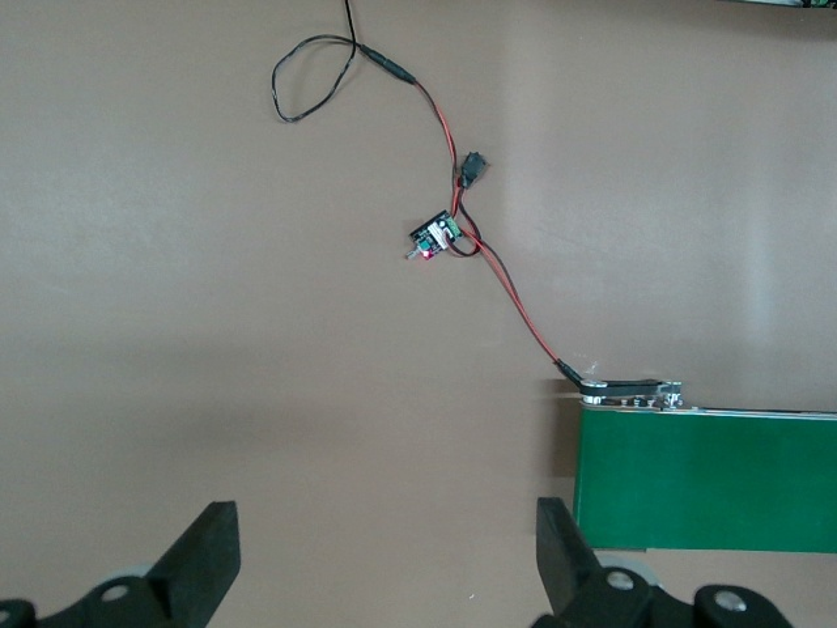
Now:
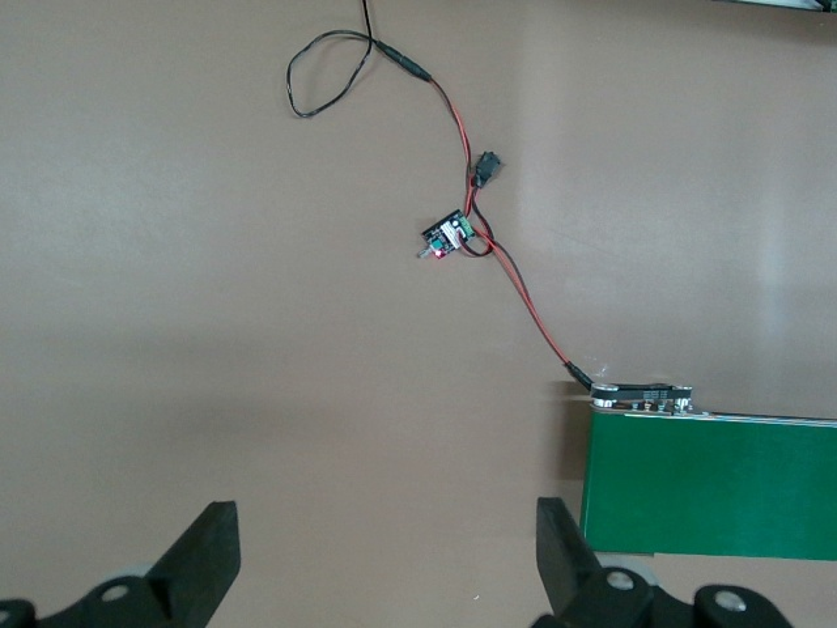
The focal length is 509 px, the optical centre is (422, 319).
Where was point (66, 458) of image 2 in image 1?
[59, 465]
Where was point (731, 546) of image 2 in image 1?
[723, 540]
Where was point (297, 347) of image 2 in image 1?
[288, 350]
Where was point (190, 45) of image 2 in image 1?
[175, 52]
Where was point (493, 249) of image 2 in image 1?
[481, 249]
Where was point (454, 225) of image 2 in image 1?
[441, 226]
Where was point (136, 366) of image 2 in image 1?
[128, 372]
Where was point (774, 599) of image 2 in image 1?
[773, 598]
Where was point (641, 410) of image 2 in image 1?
[630, 406]
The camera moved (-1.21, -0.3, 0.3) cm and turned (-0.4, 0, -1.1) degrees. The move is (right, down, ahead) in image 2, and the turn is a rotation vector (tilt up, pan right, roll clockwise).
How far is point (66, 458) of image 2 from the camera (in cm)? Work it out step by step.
Match in image 1: (59, 465)
Lens distortion: small
With the camera's turn undone = (59, 465) rotated by (0.4, 0, 1.1) degrees = (57, 454)
Parallax in x = 57 - 66 = -9 px, too small to triangulate
Depth by eye ≈ 56.8 cm
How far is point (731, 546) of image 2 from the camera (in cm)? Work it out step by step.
Match in image 1: (723, 540)
Lens distortion: small
With the camera's turn undone = (723, 540) rotated by (0.4, 0, 1.1) degrees = (718, 542)
Parallax in x = 718 - 731 = -13 px
Pixels from centre = 718 - 422 = 296 px
Depth = (focal length · move right - pixels from centre · move ahead) / parallax = (509 · (-1.21) - 296 · 0.3) / (-13) = (-615.89 - 88.8) / (-13) = -704.69 / (-13) = 54.2 cm
